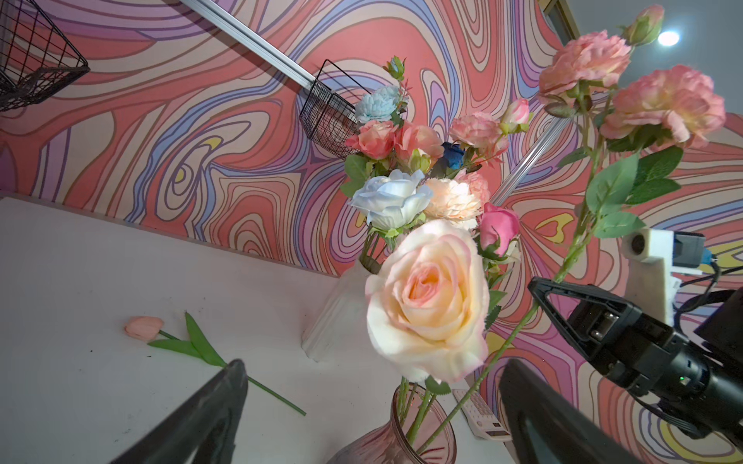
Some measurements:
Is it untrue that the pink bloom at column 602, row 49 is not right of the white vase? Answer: yes
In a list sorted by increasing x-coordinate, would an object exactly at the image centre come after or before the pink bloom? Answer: before
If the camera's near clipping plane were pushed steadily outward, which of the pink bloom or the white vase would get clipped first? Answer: the pink bloom
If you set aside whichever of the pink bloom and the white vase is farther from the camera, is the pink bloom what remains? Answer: yes
